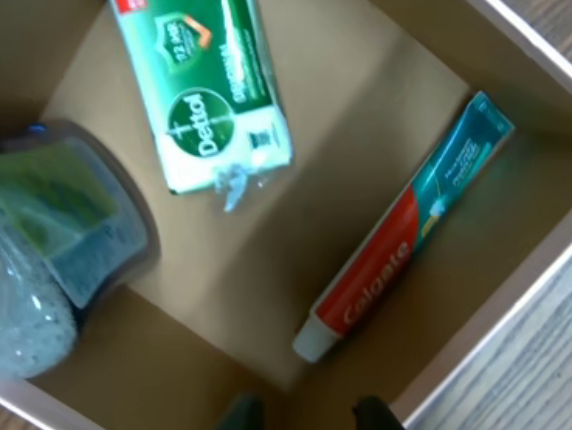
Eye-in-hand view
- Given the spot at pixel (x=468, y=350) and the spot at pixel (x=512, y=388), return the one closer to the camera.
- The spot at pixel (x=468, y=350)
- Work out how far the spot at pixel (x=161, y=351) is from the camera's viewpoint.
- 24 cm
- For this image, determine the depth of the spot at pixel (x=241, y=409).
- 8 cm
- Range to the spot at pixel (x=534, y=390)?
- 26 cm
- the spot at pixel (x=475, y=315) or the spot at pixel (x=501, y=187) nearer to camera
- The spot at pixel (x=475, y=315)
- Tell me the distance between the spot at pixel (x=501, y=187) and the spot at pixel (x=241, y=409).
- 16 cm
